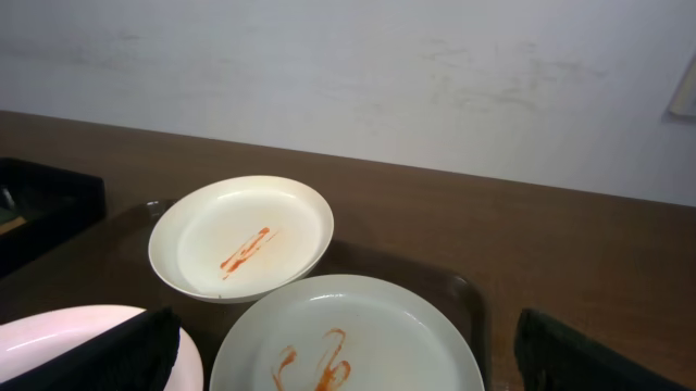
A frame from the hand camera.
How much further along its pointing direction must the tool tip go to reach the level of the plate @ (342, 332)? Roughly is fine. Use a full sentence.
The approach depth from the fingertips to the plate @ (342, 332) is about 147 millimeters.
Approach-axis distance from fingertips to the brown tray @ (95, 272), please. Roughly is fine. Use a full sentence.
Depth-wise, along the approach, the brown tray @ (95, 272) lies in front of the fingers by 210 millimeters.
Operator question: how far should I jog the arm left/right and up/down to center on the plate @ (342, 332)? Roughly is fine. Use a full sentence.
To center the plate @ (342, 332) on the tool axis, the gripper moves 3 millimeters to the left and 155 millimeters down.
The brown tray @ (95, 272) on the left side of the tool?
yep
